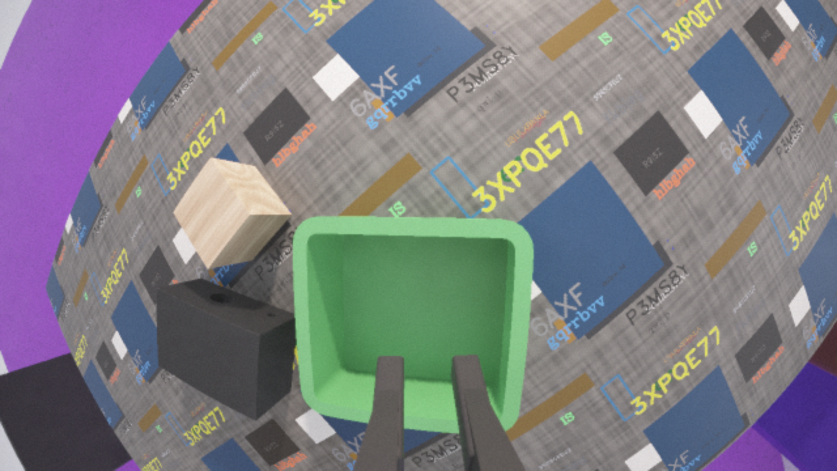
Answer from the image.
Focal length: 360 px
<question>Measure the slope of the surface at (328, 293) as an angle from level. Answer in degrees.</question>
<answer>About 90°</answer>
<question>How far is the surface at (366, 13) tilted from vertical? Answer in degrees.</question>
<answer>About 90°</answer>
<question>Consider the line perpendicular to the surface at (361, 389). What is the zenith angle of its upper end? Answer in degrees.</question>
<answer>About 90°</answer>
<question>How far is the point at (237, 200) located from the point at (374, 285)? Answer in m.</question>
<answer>About 0.090 m</answer>
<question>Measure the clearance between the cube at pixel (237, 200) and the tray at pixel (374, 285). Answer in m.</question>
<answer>About 0.031 m</answer>
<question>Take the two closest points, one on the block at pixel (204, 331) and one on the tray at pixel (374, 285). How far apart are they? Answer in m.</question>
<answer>About 0.025 m</answer>
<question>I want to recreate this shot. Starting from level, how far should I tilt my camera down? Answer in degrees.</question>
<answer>About 79°</answer>
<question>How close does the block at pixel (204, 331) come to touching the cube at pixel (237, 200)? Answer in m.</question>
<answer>About 0.026 m</answer>
